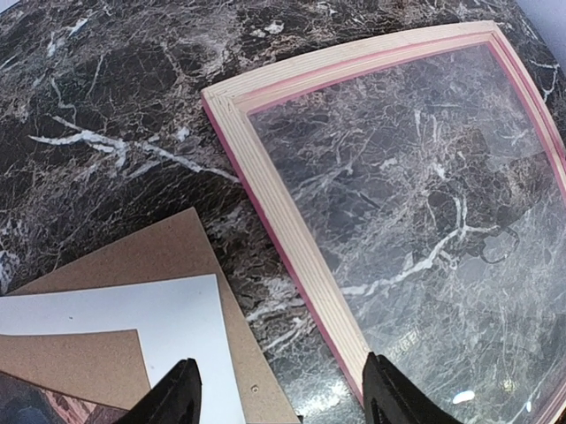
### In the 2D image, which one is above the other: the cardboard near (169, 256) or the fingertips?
the cardboard near (169, 256)

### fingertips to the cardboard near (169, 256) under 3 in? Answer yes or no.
no

